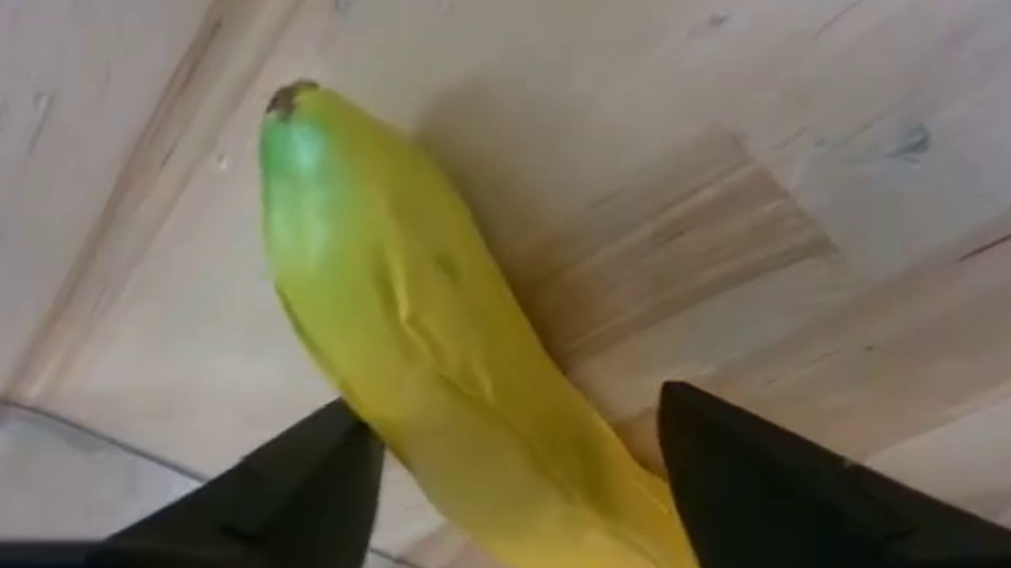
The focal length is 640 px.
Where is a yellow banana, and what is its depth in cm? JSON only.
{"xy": [424, 346], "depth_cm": 8.6}
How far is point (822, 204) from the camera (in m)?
0.09
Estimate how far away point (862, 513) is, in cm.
6.3
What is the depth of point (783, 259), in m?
0.10
